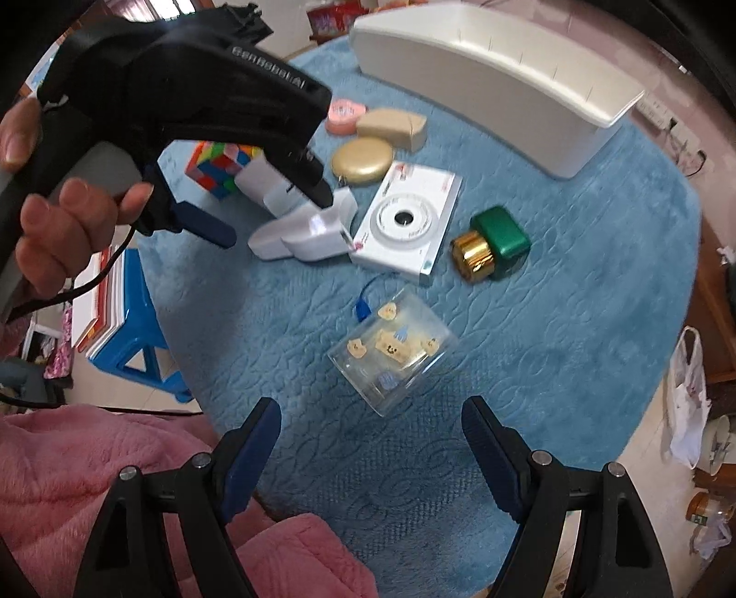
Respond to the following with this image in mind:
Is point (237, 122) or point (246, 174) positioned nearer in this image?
point (237, 122)

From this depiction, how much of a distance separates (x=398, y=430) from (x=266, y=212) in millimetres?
202

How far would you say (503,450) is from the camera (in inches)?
2.99

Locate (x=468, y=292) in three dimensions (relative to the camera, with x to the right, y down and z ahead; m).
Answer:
(0.063, -0.022, 0.180)

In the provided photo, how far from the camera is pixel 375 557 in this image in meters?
0.14

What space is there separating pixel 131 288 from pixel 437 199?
27.51 inches

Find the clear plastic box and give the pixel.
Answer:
[392, 352]

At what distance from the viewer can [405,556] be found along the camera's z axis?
14.0cm

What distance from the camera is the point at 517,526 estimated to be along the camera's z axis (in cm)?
13.4

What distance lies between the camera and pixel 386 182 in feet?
0.61

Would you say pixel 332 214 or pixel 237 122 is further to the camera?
pixel 332 214

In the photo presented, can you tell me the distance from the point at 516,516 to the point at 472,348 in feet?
0.40

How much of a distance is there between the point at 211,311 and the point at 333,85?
1.024 feet

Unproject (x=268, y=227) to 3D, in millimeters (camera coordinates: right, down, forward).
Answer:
(-76, -72, 190)

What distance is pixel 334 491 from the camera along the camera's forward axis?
0.521 ft

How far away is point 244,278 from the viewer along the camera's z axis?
208 millimetres

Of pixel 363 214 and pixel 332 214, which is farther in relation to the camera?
pixel 363 214

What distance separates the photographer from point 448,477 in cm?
15.2
